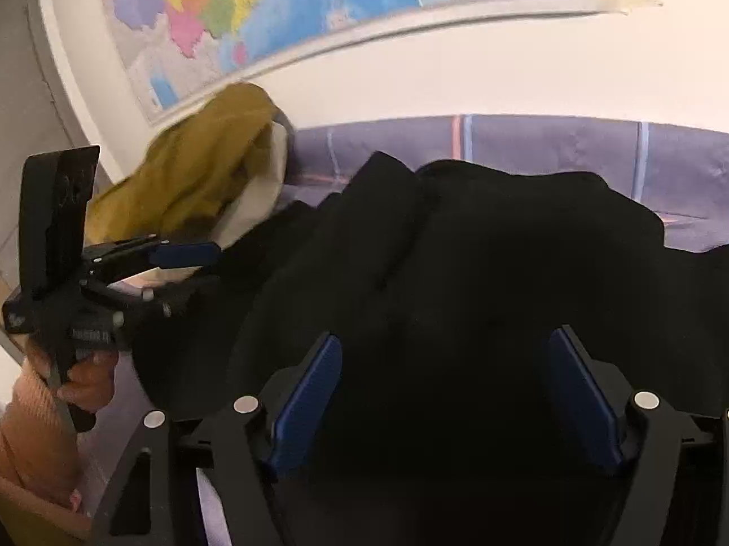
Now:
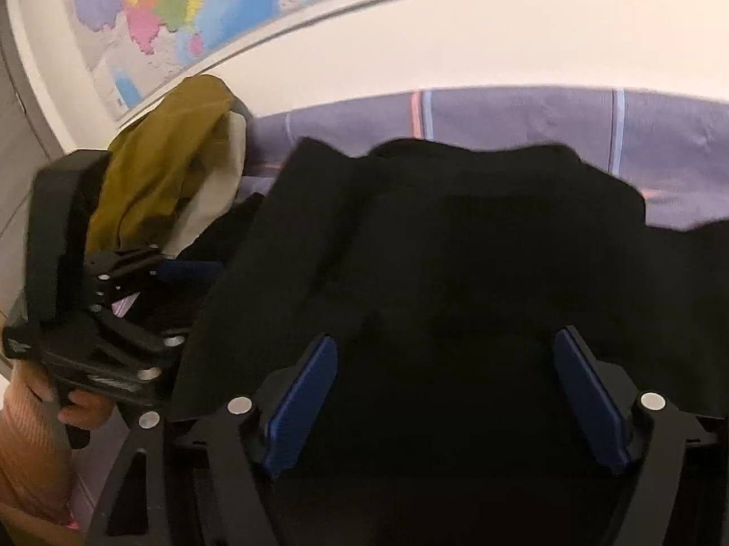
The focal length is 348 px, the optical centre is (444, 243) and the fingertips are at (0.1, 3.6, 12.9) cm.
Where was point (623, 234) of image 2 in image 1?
[641, 254]
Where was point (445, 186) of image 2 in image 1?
[480, 205]
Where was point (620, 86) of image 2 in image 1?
[645, 120]
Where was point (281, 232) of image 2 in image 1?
[340, 238]
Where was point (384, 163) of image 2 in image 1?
[433, 182]
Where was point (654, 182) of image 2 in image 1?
[672, 209]
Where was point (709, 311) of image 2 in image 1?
[716, 321]
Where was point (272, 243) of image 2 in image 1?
[332, 247]
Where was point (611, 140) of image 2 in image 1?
[635, 169]
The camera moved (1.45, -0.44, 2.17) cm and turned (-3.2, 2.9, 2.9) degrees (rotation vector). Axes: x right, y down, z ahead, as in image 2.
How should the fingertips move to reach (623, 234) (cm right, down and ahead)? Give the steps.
Same point in image 1: (641, 254)
Lens distortion: too large to triangulate
Estimated depth ≈ 14.6 cm
Right of the camera ≈ 8.3 cm
Down from the camera ≈ -0.4 cm
From the fingertips = (right, down, depth) - fingertips = (8.3, -0.4, 14.6) - (0.1, 3.6, 12.9) = (8.2, -4.0, 1.7) cm
Would closing now pinch that exact spot? no
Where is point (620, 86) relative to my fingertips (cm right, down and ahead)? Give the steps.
Same point in image 1: (645, 120)
Lens distortion: too large to triangulate
Estimated depth ≈ 22.4 cm
Right of the camera ≈ 13.6 cm
Down from the camera ≈ -12.2 cm
From the fingertips = (right, down, depth) - fingertips = (13.6, -12.2, 22.4) - (0.1, 3.6, 12.9) = (13.5, -15.8, 9.5) cm
Would closing now pinch that exact spot? no
